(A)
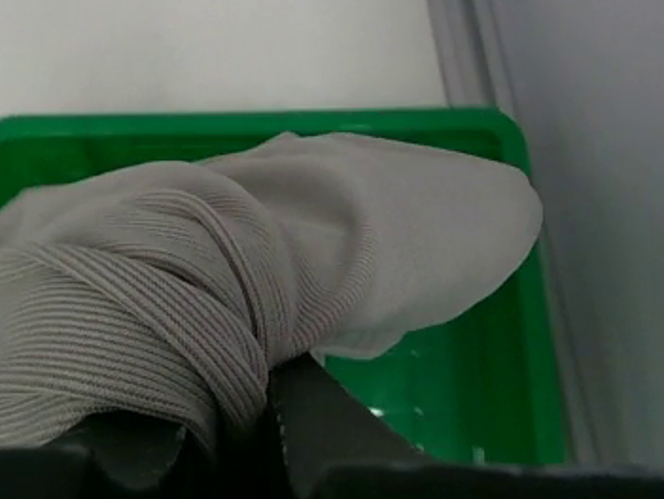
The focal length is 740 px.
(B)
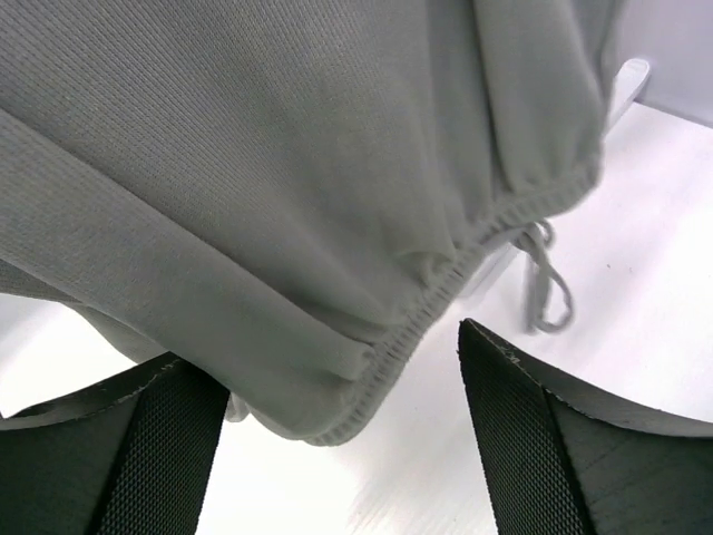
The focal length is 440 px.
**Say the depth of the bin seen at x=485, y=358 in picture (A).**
The bin seen at x=485, y=358 in picture (A) has a depth from the camera of 35 cm.

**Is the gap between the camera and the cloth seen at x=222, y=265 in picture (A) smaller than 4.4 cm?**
no

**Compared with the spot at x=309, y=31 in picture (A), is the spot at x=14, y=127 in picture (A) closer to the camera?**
yes

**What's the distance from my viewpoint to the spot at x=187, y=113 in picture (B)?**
The spot at x=187, y=113 in picture (B) lies at roughly 9 cm from the camera.

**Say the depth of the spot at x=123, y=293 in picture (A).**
Along the camera's viewing axis, the spot at x=123, y=293 in picture (A) is 9 cm out.

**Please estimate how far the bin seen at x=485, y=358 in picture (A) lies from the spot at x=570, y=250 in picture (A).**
The spot at x=570, y=250 in picture (A) lies at a distance from the bin seen at x=485, y=358 in picture (A) of about 8 cm.

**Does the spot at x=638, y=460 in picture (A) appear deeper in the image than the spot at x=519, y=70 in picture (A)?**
no

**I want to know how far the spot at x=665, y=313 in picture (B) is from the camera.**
The distance from the camera to the spot at x=665, y=313 in picture (B) is 37 cm.

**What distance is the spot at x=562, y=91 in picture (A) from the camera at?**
The distance between the lens and the spot at x=562, y=91 in picture (A) is 38 cm.

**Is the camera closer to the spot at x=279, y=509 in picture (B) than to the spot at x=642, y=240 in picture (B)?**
yes

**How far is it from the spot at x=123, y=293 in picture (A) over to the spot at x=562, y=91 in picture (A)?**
The actual distance between the spot at x=123, y=293 in picture (A) and the spot at x=562, y=91 in picture (A) is close to 33 cm.

